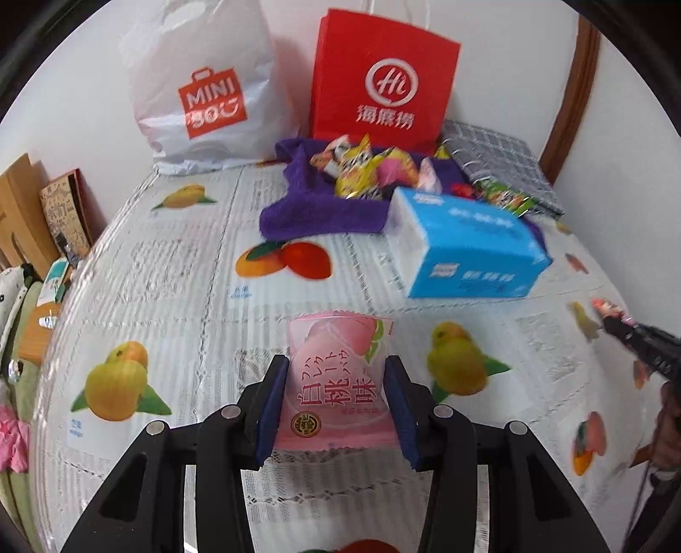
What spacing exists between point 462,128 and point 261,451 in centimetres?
64.5

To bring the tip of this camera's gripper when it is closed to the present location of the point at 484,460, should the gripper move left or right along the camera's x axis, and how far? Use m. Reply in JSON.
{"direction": "right", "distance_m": 0.047}

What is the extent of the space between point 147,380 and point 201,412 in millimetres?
47

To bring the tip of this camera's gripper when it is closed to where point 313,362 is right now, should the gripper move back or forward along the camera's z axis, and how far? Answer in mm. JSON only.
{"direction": "back", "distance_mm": 24}

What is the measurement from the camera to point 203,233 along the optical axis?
234 millimetres

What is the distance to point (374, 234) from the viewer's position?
0.865 feet

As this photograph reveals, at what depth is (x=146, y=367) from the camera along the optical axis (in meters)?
0.14

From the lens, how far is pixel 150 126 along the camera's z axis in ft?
0.83

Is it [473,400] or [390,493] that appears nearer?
[390,493]

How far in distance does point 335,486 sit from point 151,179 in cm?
46.3

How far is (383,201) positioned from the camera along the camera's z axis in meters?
0.24

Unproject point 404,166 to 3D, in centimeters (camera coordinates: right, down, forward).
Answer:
(8.3, -15.6, 28.0)

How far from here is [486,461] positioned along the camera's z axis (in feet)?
0.20

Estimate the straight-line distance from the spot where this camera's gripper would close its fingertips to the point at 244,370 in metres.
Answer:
0.06

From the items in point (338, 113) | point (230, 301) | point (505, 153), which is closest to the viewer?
point (230, 301)

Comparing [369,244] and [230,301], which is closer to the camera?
[230,301]

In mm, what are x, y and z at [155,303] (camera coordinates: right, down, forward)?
(-145, 6, 174)

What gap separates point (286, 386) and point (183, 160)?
389 mm

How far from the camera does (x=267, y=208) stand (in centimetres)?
22.9

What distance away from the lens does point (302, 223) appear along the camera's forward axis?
0.777 ft

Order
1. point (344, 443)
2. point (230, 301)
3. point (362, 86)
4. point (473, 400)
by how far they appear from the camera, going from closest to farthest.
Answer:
1. point (344, 443)
2. point (473, 400)
3. point (230, 301)
4. point (362, 86)

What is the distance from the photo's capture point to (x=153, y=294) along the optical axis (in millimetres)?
178

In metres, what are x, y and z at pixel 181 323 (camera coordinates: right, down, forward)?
(-0.112, 0.020, 0.167)

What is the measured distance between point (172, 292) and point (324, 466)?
0.17m

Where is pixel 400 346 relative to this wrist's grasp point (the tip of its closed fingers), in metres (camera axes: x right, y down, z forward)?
(0.046, 0.001, 0.049)

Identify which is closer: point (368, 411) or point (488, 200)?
point (368, 411)

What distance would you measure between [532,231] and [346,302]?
28.7 cm
